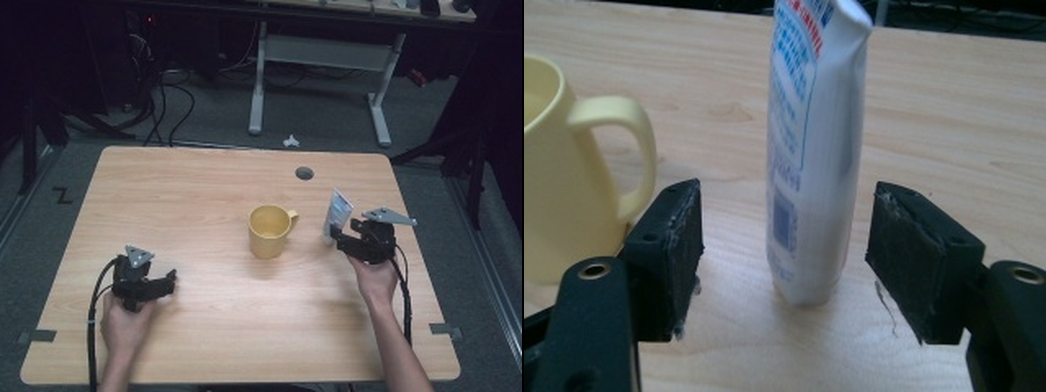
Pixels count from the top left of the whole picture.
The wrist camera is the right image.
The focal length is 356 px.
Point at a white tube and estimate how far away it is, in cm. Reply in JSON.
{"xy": [813, 155], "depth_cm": 11.1}
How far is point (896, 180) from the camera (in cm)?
23.2
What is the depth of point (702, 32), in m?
0.388
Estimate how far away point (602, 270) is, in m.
0.070
